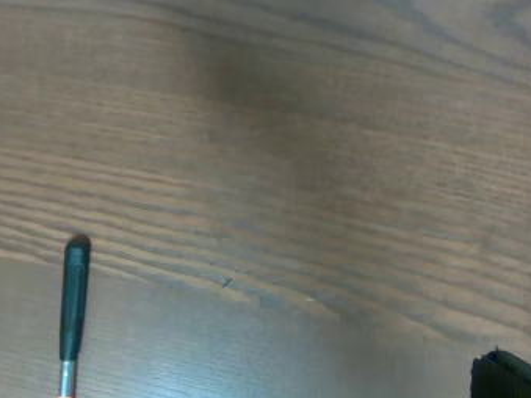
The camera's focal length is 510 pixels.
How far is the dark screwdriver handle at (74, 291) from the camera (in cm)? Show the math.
Actual span ≈ 8.9 cm
Opposite edges: (70, 360), (78, 235)
Span in the image = √((78 − 70)² + (360 − 235)²) = 125 px
Depth = focal length × actual span ÷ span in the image = 510 × 8.9 ÷ 125 = 36.3 cm
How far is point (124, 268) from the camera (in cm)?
37.3
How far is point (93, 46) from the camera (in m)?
0.401
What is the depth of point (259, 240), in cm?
37.5
